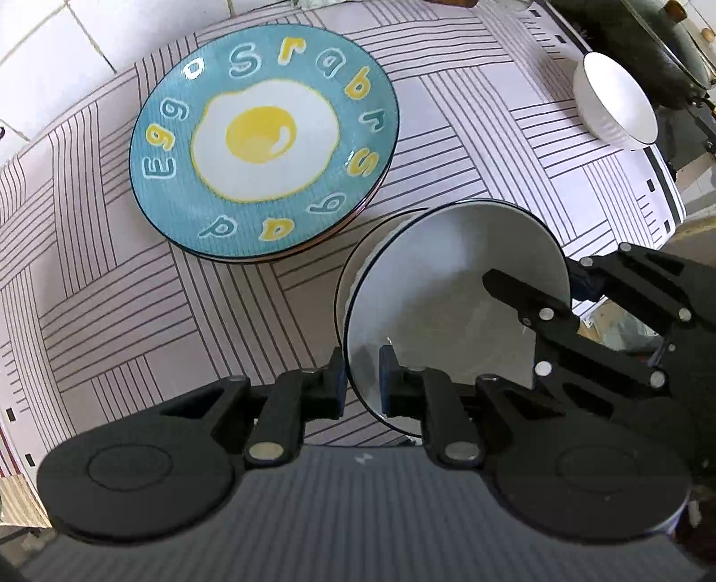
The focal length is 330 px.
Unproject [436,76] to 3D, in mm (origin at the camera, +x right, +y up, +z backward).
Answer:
(73, 190, -271)

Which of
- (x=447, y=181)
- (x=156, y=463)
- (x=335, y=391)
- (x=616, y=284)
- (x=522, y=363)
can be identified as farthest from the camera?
(x=447, y=181)

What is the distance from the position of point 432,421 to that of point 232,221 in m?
0.188

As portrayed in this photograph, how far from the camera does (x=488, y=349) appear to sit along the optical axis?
171mm

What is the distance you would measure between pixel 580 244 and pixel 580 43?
32.9 cm

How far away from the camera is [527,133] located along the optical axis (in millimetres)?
272

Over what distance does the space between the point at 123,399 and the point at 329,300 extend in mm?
198

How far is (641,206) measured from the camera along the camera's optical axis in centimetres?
27.9

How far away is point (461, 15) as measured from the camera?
288 mm

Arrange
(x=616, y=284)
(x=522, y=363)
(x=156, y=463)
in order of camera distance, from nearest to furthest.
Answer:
(x=156, y=463), (x=616, y=284), (x=522, y=363)

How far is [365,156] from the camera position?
21.7 centimetres

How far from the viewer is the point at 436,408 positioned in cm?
7.7

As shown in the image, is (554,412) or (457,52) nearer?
(554,412)

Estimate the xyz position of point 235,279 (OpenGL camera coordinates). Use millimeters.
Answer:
(-92, -3, -234)

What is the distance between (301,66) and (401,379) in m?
0.250

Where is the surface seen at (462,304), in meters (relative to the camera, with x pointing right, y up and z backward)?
(0.055, -0.015, -0.173)

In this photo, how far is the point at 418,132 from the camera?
260 mm

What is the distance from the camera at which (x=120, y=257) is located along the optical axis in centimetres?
22.7

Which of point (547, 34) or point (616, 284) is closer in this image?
point (616, 284)

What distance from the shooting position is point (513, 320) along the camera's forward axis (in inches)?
6.51

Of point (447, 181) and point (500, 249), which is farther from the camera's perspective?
point (447, 181)

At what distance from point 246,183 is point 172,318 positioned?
0.117 m

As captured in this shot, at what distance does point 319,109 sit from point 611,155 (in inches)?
12.82
